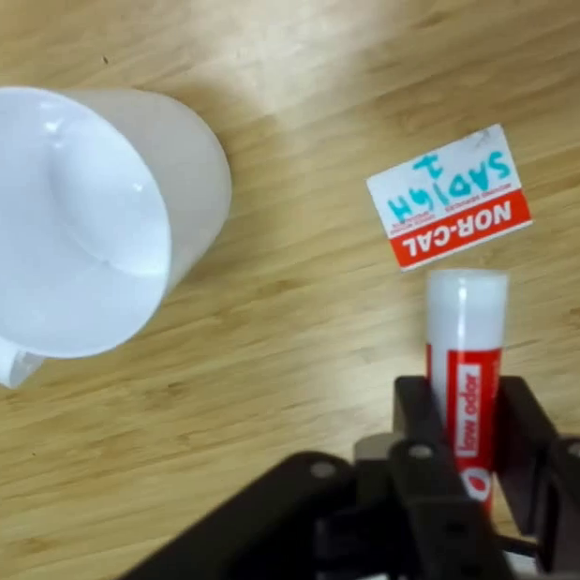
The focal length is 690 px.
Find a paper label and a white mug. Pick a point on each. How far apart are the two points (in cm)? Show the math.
Paper label: pixel (447, 198), depth ≈ 25.5 cm
White mug: pixel (72, 190), depth ≈ 26.0 cm
Difference across the image ≈ 14.1 cm
Depth difference = 26.0 - 25.5 = 0.5 cm
Straight-line distance = √(difference across the image² + depth difference²) = √(14.1² + 0.5²) = 14.1 cm
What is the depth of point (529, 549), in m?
0.298
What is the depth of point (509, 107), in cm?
24.1
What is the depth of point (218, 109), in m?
0.251
